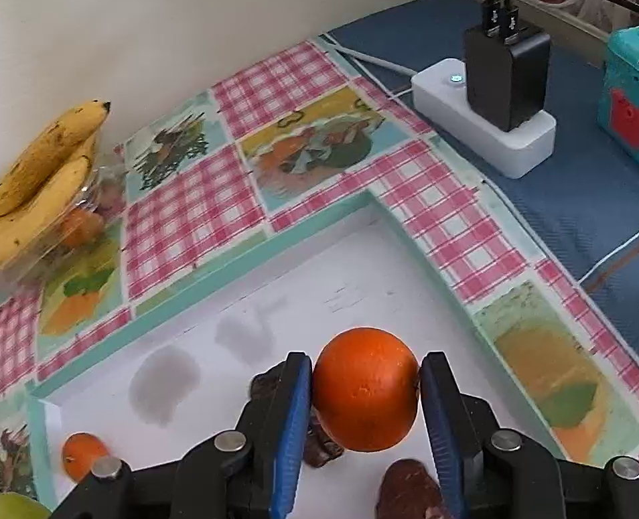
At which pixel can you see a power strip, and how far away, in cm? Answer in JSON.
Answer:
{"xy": [480, 126], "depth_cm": 25.2}

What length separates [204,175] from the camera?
1.159 feet

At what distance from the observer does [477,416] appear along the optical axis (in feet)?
0.269

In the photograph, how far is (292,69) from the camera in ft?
1.314

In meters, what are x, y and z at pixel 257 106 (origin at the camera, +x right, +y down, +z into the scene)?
(-0.064, -0.152, 0.388)

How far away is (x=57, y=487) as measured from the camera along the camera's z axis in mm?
215

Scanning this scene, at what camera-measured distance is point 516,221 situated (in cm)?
23.2

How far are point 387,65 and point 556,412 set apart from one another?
320mm

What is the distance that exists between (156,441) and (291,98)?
0.318m

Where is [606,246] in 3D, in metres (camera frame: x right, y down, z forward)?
(0.171, -0.008, 0.203)

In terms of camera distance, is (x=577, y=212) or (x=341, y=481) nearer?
(x=341, y=481)

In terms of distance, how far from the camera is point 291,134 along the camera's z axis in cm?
34.3

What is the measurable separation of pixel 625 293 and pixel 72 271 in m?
0.440

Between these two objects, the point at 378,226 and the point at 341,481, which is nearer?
the point at 341,481

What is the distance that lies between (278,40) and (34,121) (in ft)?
1.012

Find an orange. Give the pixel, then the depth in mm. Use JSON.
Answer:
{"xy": [366, 394], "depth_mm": 107}

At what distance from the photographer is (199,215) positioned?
1.026 ft

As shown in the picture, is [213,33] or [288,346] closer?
[288,346]

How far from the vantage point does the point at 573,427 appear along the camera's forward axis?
0.164 meters

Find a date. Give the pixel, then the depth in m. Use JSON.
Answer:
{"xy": [414, 505], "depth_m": 0.146}
